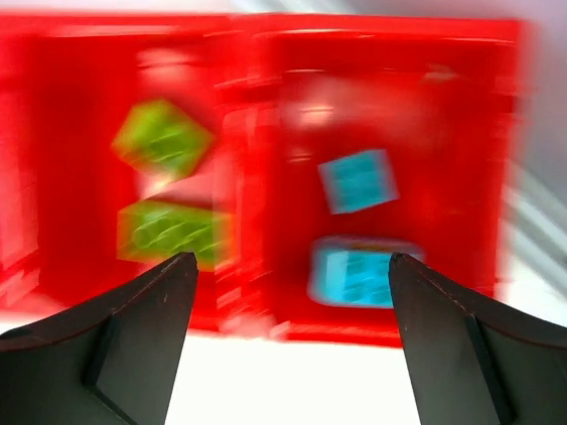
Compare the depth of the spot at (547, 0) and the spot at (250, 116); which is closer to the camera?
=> Between the spot at (547, 0) and the spot at (250, 116), the lens is nearest to the spot at (250, 116).
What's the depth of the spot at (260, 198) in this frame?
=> The estimated depth of the spot at (260, 198) from the camera is 18.0 centimeters.
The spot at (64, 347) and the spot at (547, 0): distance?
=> The real-world distance between the spot at (64, 347) and the spot at (547, 0) is approximately 30.8 centimeters.
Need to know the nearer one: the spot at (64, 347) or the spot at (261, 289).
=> Depth-wise, of the spot at (64, 347) and the spot at (261, 289), the nearer is the spot at (64, 347).
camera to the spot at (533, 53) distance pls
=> The range from the camera to the spot at (533, 53) is 24.9 centimeters.
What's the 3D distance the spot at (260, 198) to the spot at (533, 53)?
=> A straight line from the spot at (260, 198) to the spot at (533, 53) would be 20.8 centimeters long.
